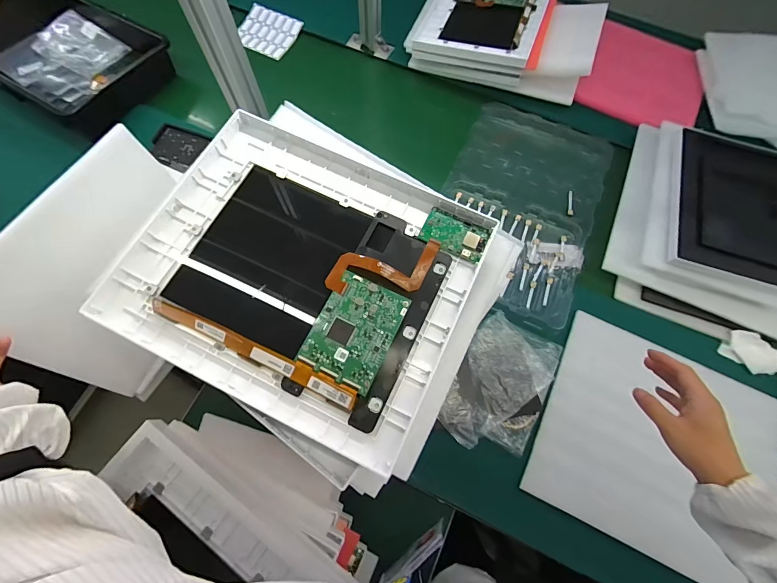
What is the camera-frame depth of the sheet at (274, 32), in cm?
91.5
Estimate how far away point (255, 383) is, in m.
0.33
